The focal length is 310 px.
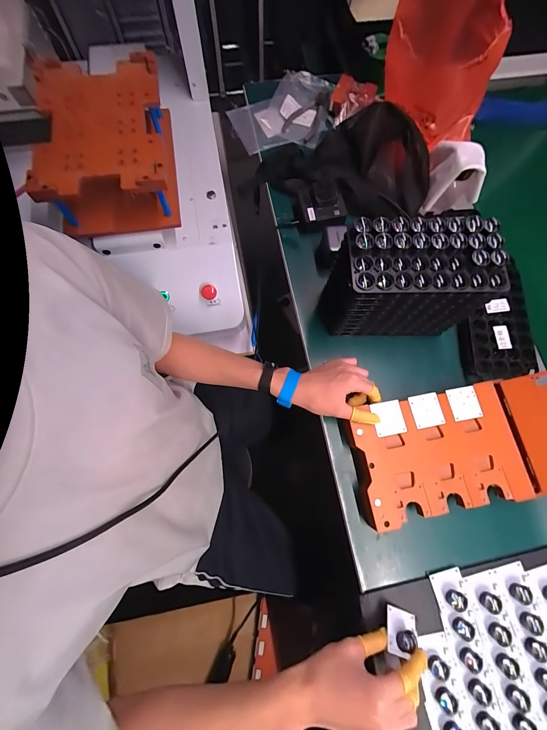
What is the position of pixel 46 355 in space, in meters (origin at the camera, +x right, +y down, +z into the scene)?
(-0.167, -0.007, 0.227)

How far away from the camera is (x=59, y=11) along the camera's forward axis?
947 millimetres

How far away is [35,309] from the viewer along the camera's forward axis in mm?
228

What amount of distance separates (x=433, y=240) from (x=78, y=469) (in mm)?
439

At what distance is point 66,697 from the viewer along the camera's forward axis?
26.5 cm

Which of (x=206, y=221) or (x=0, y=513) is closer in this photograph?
(x=0, y=513)

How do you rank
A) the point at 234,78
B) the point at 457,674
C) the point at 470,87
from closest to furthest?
the point at 457,674 < the point at 470,87 < the point at 234,78

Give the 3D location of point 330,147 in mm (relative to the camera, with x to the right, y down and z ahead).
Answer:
(99, -379, 536)

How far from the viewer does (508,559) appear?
43.1 cm

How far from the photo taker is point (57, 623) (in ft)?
0.713

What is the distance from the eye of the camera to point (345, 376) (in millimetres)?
446

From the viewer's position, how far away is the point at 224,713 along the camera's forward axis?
0.339 m

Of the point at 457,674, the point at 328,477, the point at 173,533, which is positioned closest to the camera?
the point at 173,533

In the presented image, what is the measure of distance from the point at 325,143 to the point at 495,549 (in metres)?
0.708

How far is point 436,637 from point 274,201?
723mm

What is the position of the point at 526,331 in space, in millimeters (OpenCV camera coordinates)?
(412, -55, 502)

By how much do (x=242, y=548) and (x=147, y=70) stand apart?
851 mm

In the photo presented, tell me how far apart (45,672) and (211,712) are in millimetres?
227

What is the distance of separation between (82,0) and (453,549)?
1.653 m

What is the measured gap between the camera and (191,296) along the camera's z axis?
609mm

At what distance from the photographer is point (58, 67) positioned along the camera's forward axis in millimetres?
486

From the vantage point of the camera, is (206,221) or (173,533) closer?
(173,533)

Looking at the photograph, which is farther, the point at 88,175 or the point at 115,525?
the point at 88,175
